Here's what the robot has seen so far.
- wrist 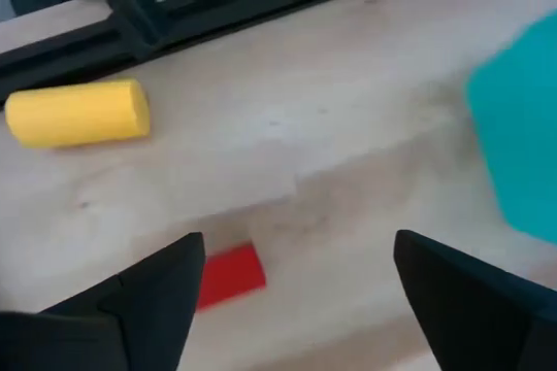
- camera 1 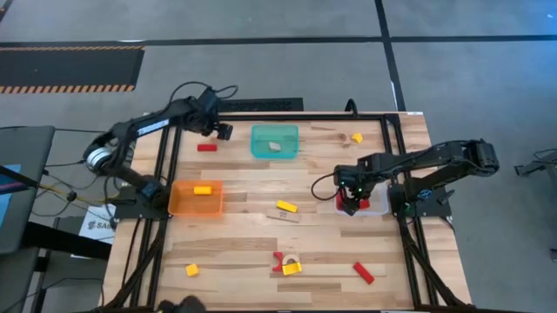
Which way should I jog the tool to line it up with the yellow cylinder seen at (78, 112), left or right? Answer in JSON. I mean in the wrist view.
{"result": "left"}
